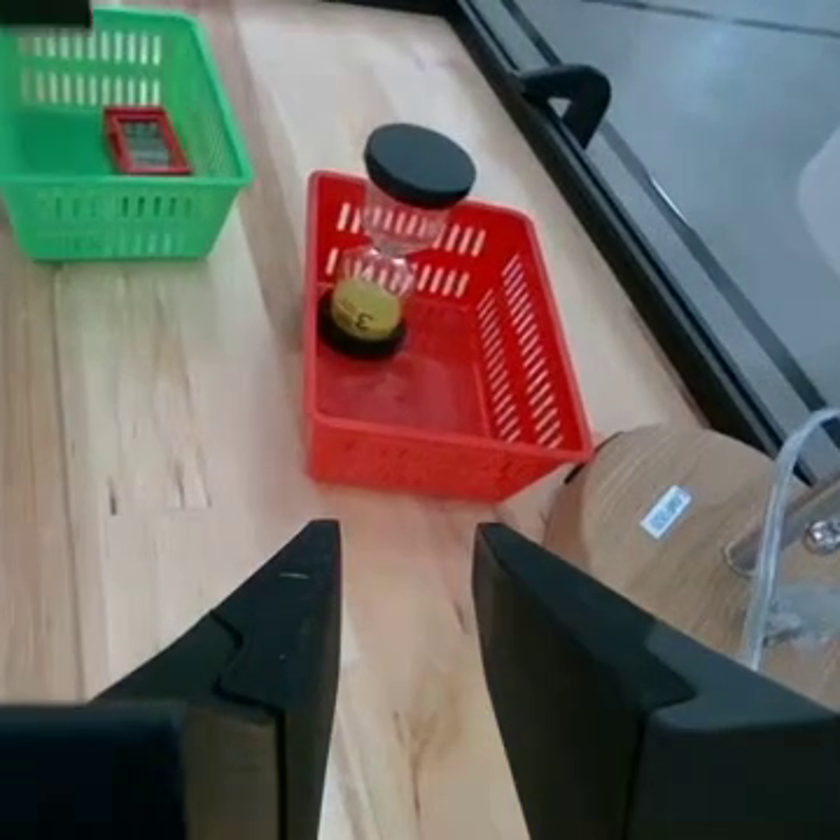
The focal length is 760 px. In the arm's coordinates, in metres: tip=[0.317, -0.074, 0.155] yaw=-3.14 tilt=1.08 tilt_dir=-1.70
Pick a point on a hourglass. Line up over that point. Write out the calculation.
Hourglass: pixel (393, 222)
Where the gripper would land: (239, 825)
Offset right in the picture ≈ 0.034 m
Offset up in the picture ≈ 0.216 m
Picture right, in the arm's axes = (cos(yaw), sin(yaw)) = (cos(-3.14), sin(-3.14)) = (-1.000, -0.002)
Picture up, in the arm's axes = (-sin(yaw), cos(yaw)) = (0.002, -1.000)
Move = offset right * picture right + offset up * picture up = 0.034 * (-1.000, -0.002) + 0.216 * (0.002, -1.000) = (-0.034, -0.216) m
Target = tip + move = (0.317, -0.074) + (-0.034, -0.216) = (0.283, -0.290) m
Distance to move = sqrt((-0.034)^2 + (-0.216)^2) = 0.219 m
Lined up before moving (within 0.02 m)? 0.219 >= 0.02, so no
